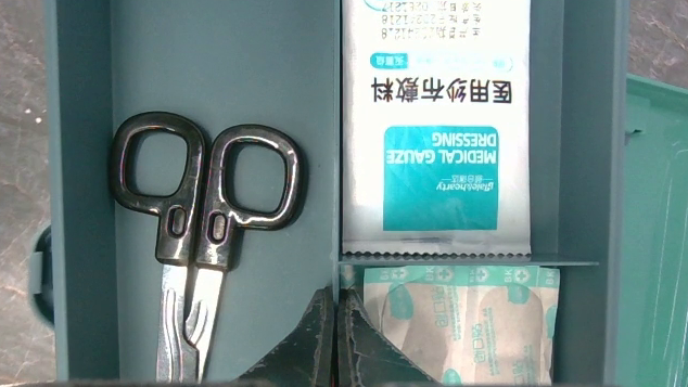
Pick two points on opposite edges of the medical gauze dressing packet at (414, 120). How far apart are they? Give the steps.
Physical size ≈ 5.7 cm
Edges: (343, 120), (529, 120)
Size in the image = 529 - 343 = 186 px
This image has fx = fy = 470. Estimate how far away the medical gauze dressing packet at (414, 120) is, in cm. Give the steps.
Distance = focal length · physical size / size in the image = 470 · 5.7 / 186 = 14.4 cm
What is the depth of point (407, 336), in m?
0.14
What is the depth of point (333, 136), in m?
0.13
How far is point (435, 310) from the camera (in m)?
0.14
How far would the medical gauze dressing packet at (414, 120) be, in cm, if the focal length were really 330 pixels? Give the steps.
Distance = focal length · physical size / size in the image = 330 · 5.7 / 186 = 10.1 cm
